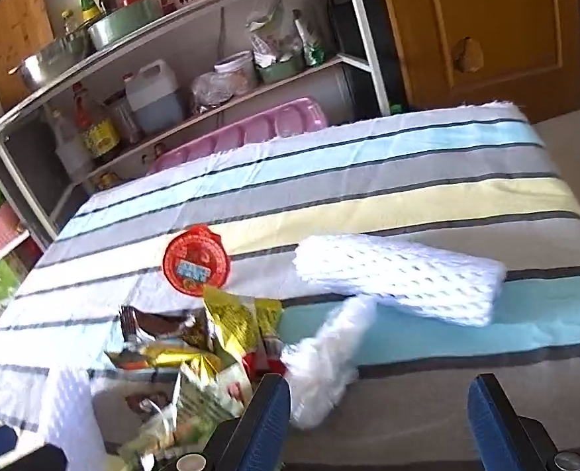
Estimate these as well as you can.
In three-dimensional space, how far apart are pixel (106,321) and pixel (234,378)? 179 millimetres.
In three-dimensional space, how far apart are pixel (342,280) and pixel (38,333)? 308 millimetres.
In three-dimensional space, how far apart are pixel (512,123) and pixel (324,83)? 1075 millimetres.
Pixel (38,333) closer than 830 millimetres to the lens? Answer yes or no. Yes.
Checking: how far is pixel (342,280) from my camera right now? 214 millimetres.
Which sits further from the lens, pixel (455,208) or pixel (106,321)? Pixel (106,321).
